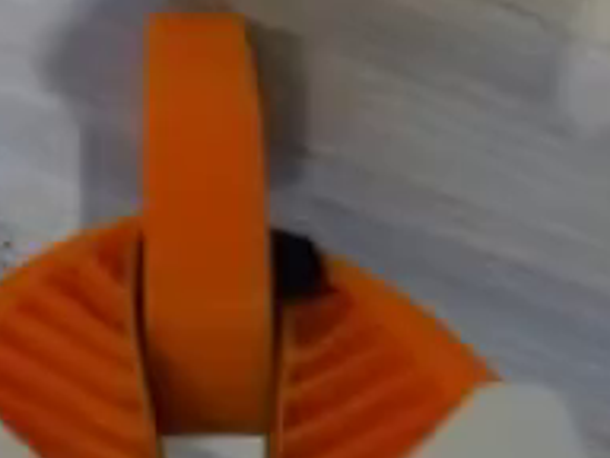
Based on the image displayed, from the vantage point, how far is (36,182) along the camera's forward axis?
250mm

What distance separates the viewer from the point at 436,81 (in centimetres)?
24.1

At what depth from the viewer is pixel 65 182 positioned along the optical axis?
0.820 feet

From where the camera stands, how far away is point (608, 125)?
9.66 inches

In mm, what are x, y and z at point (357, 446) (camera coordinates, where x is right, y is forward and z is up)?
(7, 154, -29)

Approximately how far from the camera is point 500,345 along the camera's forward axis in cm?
26.9

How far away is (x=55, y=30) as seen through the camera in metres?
0.235

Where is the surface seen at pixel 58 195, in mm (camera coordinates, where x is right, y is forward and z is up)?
(-54, 251, 7)

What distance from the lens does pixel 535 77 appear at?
0.789 ft

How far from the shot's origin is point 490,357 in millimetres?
270

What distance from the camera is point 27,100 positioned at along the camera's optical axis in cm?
24.1

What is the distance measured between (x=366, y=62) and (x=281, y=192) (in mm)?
34

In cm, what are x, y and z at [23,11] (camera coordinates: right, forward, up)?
(-5.8, 23.3, 4.5)
